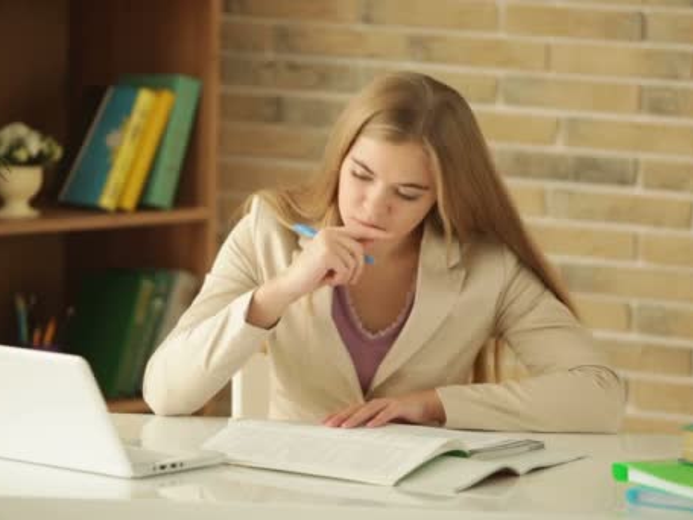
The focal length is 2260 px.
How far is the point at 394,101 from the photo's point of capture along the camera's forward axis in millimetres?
3508

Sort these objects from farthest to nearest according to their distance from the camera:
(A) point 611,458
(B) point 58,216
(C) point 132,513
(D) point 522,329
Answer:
(B) point 58,216 → (D) point 522,329 → (A) point 611,458 → (C) point 132,513

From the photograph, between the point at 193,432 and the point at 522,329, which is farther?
the point at 522,329

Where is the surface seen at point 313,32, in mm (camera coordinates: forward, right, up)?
(5440, -79, 548)

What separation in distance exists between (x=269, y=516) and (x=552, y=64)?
2902 mm

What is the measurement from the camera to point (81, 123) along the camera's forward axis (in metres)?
5.27

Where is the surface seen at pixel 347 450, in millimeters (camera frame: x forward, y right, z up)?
(2787, 1, -235)

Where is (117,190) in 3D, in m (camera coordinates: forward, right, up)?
(5.04, -0.51, 0.15)

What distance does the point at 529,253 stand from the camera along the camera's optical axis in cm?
369

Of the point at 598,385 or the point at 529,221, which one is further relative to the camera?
the point at 529,221

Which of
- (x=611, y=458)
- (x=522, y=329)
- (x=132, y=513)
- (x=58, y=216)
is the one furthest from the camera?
(x=58, y=216)

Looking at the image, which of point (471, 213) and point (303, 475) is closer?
point (303, 475)

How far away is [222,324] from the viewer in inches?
132

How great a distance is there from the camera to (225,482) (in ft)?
8.60

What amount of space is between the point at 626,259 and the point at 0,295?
1470 mm

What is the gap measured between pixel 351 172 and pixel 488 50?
6.20 ft

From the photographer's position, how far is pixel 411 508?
2.46 meters

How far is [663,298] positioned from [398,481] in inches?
105

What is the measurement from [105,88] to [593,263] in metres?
1.20

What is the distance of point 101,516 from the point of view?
2.45 meters

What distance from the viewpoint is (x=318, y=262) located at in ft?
10.8

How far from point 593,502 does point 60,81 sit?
308cm

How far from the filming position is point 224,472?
271 centimetres
